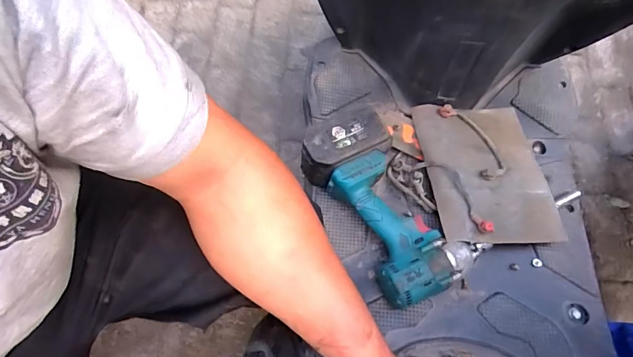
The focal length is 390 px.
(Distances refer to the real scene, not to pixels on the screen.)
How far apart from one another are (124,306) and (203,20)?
867 mm

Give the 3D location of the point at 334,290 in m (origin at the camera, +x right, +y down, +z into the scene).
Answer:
(0.015, 0.098, 0.340)

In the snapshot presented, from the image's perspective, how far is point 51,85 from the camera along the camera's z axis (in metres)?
0.193

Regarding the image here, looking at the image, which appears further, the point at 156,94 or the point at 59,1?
the point at 156,94

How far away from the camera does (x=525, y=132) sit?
0.632 m

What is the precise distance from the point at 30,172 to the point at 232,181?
14.4 cm

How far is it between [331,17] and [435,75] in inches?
6.93

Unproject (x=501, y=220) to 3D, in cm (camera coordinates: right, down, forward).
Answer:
(24.1, 5.4, 51.0)

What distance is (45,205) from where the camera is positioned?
23.4 centimetres

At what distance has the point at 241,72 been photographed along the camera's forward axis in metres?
1.018

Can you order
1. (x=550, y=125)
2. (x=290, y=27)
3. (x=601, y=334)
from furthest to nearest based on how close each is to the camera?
(x=290, y=27), (x=550, y=125), (x=601, y=334)

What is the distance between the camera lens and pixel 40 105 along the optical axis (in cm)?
19.9

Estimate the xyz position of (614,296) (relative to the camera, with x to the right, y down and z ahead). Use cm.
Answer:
(65.6, 25.9, 85.9)

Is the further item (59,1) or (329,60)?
(329,60)

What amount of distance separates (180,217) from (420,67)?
1.304 feet

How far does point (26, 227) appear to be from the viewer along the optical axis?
23.3 centimetres

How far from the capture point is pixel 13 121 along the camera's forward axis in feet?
0.649

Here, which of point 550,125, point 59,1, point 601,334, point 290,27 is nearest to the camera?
point 59,1

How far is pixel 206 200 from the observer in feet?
1.105

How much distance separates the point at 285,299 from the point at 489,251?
329 mm

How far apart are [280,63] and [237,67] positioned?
11.6 centimetres

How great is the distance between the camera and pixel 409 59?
58.1 cm
